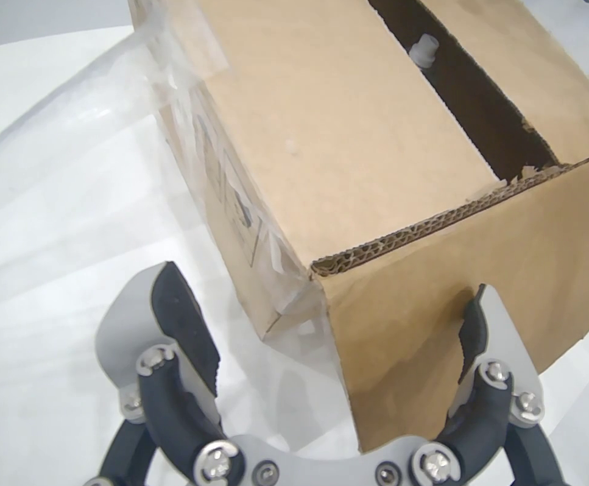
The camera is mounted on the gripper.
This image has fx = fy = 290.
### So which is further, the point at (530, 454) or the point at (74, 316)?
The point at (74, 316)

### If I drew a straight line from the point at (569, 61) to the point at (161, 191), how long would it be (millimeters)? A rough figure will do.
360 mm

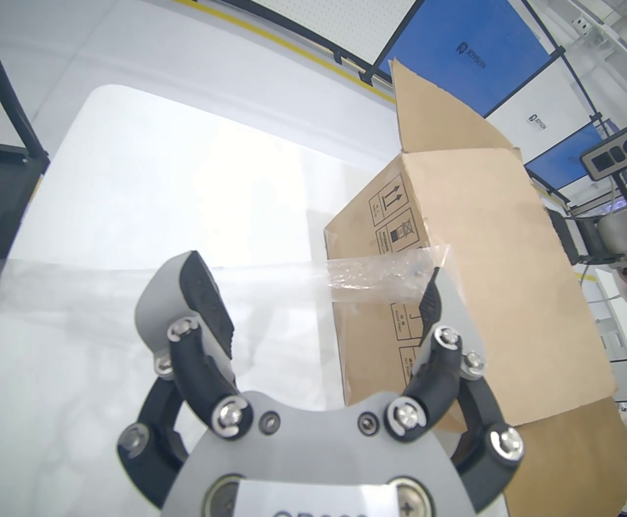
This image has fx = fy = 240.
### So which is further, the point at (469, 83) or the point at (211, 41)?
The point at (469, 83)

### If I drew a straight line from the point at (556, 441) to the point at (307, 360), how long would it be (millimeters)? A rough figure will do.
229 mm

